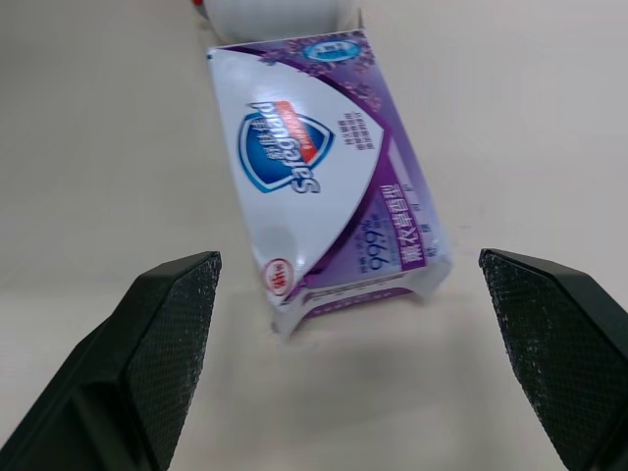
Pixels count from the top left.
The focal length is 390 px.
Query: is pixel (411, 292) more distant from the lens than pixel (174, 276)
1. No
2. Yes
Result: 2
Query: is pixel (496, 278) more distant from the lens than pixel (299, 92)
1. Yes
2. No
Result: 2
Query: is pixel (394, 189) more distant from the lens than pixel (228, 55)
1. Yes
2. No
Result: 2
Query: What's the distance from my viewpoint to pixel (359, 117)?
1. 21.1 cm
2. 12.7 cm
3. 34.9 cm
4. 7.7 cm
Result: 2
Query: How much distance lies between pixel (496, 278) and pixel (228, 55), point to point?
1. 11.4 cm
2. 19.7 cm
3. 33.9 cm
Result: 1
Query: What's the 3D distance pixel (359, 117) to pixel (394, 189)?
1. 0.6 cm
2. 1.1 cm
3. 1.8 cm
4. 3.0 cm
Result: 4
